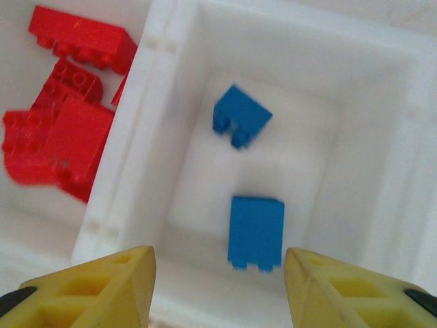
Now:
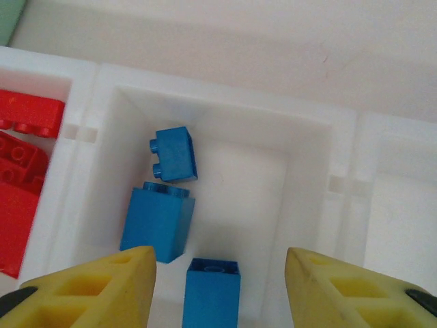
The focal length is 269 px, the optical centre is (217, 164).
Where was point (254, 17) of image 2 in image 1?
out of view
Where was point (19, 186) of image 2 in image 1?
[86, 103]
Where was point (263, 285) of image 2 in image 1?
[304, 231]
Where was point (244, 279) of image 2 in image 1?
[286, 223]
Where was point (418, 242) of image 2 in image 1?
out of view
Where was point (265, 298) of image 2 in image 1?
[306, 242]
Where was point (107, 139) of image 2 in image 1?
[184, 55]
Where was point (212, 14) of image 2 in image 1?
out of view
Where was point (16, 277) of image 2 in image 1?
[81, 187]
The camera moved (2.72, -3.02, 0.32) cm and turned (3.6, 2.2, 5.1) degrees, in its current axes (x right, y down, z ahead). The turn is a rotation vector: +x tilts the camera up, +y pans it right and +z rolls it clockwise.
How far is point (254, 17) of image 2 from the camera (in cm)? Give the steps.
Match in image 1: out of view, so can't triangulate
Depth ~ 21.0 cm
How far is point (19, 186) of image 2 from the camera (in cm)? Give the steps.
Match in image 1: (86, 103)
Lens distortion: small
With the camera's turn undone = (86, 103) rotated by (-3.6, -2.2, -5.1) degrees = (70, 132)
Shift in y = 132 - 186 = -54 px
Pixels from centre = 132 - 164 = -32 px
Depth = (focal length * move down - pixels from centre * move ahead) / shift = (269 * (-3.02) - (-32) * 0.32) / (-54) = (-812.38 - (-10.24)) / (-54) = -802.14 / (-54) = 14.9 cm
